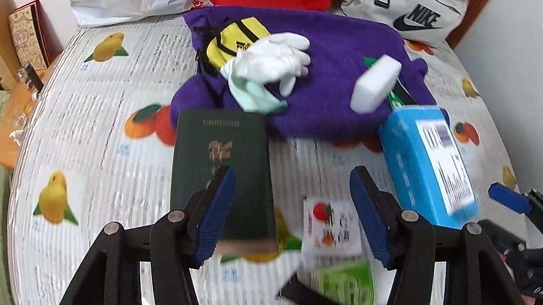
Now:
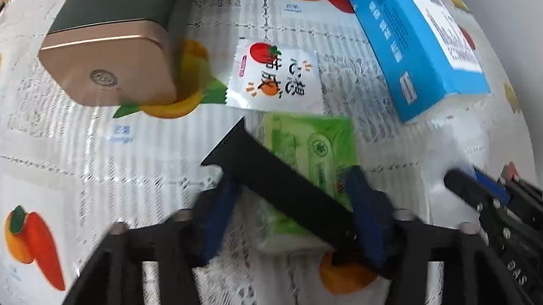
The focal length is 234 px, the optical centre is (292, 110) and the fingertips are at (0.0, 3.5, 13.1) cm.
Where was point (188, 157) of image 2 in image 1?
[280, 286]
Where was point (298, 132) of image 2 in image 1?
[338, 280]
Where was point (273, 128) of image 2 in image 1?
[324, 281]
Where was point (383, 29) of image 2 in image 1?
[404, 178]
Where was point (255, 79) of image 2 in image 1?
[319, 235]
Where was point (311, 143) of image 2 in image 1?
[346, 284]
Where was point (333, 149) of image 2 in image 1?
[358, 284]
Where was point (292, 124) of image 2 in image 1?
[335, 275]
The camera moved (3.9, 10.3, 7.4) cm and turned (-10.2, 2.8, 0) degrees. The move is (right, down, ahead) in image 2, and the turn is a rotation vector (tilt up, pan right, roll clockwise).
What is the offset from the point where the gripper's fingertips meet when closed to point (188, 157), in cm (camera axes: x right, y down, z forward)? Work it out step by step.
Same point in image 1: (280, 286)
Lens distortion: large, but it mostly cancels out here
Corrected for the turn = (280, 286) rotated by (10.2, -2.8, 0) degrees = (270, 228)
Parallax in x = 270 - 188 = 82 px
Pixels from centre = 270 - 292 = -22 px
Depth = (focal length * move right - pixels from centre * move ahead) / parallax = (234 * 3.9 - (-22) * 7.4) / 82 = (912.6 - (-162.8)) / 82 = 1075.4 / 82 = 13.1 cm
Right of the camera ~ -6.4 cm
Down from the camera ~ 2.8 cm
Offset = (right, down, depth) - fingertips = (-6.4, 2.8, 13.1) - (0.0, 3.5, 13.1) = (-6.4, -0.7, 0.0) cm
Would closing now pinch that exact spot? no
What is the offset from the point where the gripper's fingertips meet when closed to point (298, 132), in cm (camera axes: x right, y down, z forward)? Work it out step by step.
Same point in image 1: (338, 280)
Lens distortion: too large to triangulate
Depth ~ 12.0 cm
Right of the camera = (x - centre x) * depth / focal length = (298 - 292) * 12.0 / 234 = 0.3 cm
Down from the camera = (y - centre y) * depth / focal length = (132 - 110) * 12.0 / 234 = 1.1 cm
Offset = (right, down, depth) - fingertips = (0.3, 1.1, 12.0) - (0.0, 3.5, 13.1) = (0.3, -2.4, -1.1) cm
Would closing now pinch that exact spot? no
